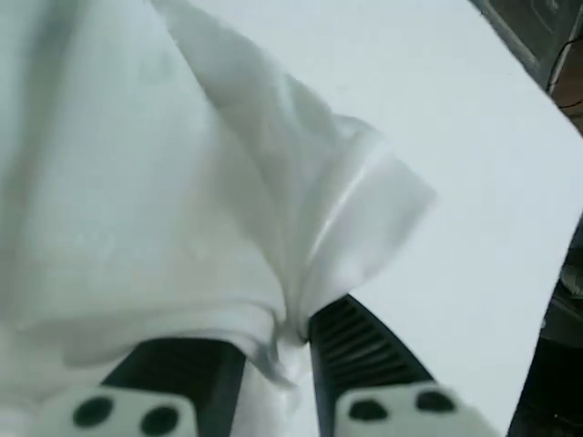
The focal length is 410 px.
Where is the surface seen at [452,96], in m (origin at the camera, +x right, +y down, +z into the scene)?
(0.101, -0.082, 0.277)

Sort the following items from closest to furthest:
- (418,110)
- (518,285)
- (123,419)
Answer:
(123,419) < (418,110) < (518,285)

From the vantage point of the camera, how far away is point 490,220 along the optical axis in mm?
304

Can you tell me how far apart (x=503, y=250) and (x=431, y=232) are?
0.074m

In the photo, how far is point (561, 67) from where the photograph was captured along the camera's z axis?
139.3 centimetres

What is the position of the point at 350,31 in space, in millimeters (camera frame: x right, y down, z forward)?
(28, -109, 240)

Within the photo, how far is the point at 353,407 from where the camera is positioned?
7.7cm

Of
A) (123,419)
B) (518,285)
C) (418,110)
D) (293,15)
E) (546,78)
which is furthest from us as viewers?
(546,78)

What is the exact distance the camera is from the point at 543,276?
1.107 ft

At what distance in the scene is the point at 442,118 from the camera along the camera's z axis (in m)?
0.275

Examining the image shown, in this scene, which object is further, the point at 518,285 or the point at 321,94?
the point at 518,285

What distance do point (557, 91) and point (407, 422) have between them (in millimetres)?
1601

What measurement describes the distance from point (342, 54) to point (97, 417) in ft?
0.721

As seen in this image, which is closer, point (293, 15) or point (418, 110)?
point (293, 15)

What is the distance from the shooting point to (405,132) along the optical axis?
26.3 centimetres

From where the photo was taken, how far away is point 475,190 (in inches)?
11.60

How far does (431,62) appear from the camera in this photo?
26.7 cm

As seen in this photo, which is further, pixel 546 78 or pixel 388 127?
pixel 546 78

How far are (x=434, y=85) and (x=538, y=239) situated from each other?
0.518 feet

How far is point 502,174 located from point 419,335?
0.438 feet

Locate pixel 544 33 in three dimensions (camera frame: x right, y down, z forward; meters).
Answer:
(0.810, -0.620, 1.370)

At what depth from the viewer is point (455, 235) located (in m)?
0.290

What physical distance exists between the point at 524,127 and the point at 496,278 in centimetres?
11.6
